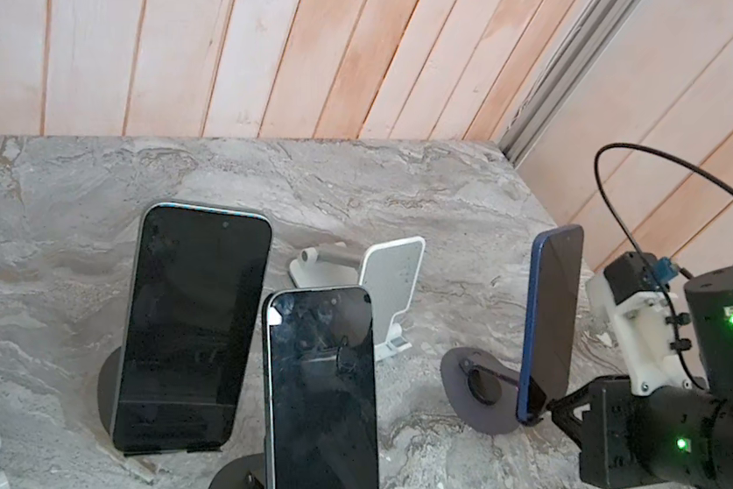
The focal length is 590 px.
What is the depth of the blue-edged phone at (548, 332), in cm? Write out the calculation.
Actual size ≈ 12.6 cm
Edge pixels: (542, 392), (559, 227)
Size in pixels = sqrt((559 - 542)^2 + (392 - 227)^2) = 166 px
Distance = focal length * actual size / size in pixels = 590 * 12.6 / 166 = 44.8 cm
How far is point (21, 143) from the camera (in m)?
0.491
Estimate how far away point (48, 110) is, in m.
0.510
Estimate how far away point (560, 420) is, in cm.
47.7
